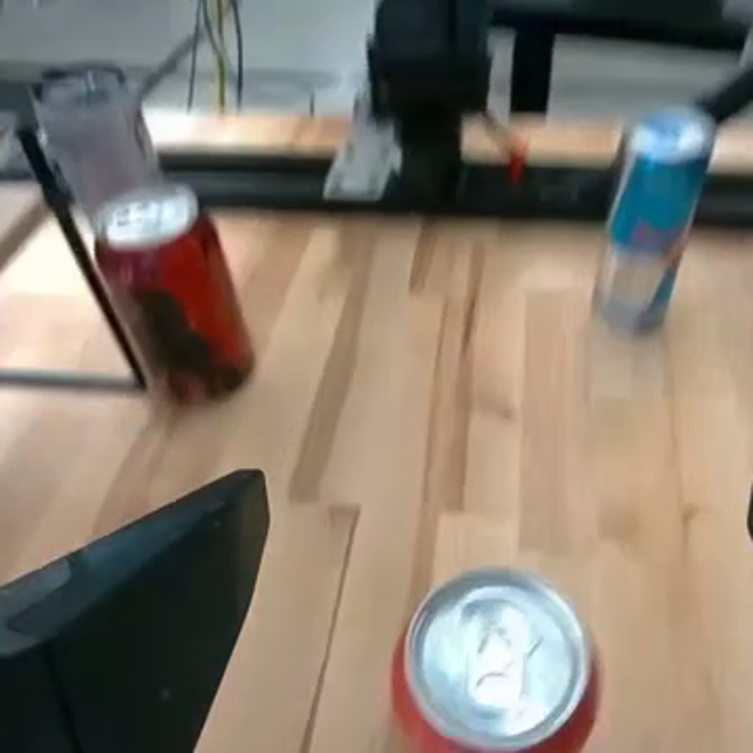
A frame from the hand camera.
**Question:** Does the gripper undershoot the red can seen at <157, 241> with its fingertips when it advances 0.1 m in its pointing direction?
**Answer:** yes

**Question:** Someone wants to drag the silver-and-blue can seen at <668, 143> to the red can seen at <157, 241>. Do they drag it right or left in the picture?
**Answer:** left

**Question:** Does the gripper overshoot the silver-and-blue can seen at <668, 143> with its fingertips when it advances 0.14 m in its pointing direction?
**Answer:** no

